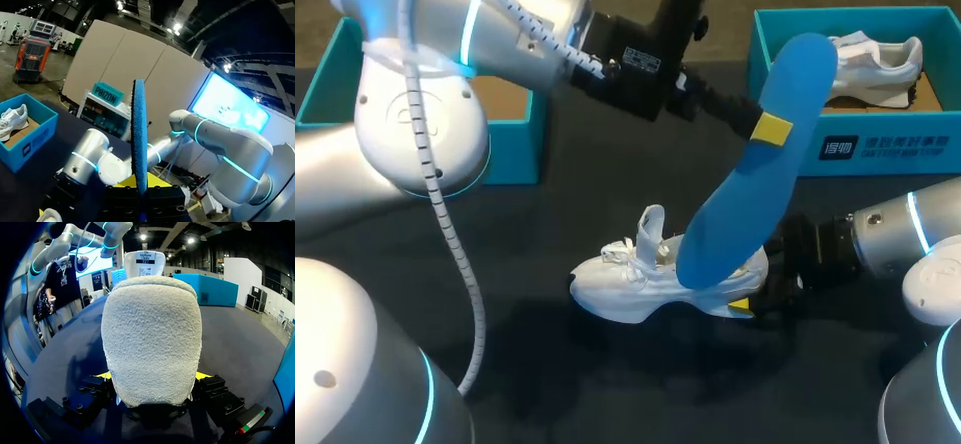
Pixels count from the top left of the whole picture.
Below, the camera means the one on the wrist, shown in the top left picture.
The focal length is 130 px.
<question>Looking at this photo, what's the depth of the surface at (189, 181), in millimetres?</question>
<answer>Somewhere near 2256mm.</answer>
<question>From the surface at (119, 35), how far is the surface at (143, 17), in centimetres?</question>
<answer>Straight line: 567.9cm.</answer>
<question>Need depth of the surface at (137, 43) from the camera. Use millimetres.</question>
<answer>Depth: 1958mm.</answer>
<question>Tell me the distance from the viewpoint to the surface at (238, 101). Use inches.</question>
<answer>55.0in or so.</answer>
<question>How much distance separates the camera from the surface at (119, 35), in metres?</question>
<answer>Around 1.982m.</answer>
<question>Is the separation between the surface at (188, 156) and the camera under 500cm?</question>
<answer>yes</answer>
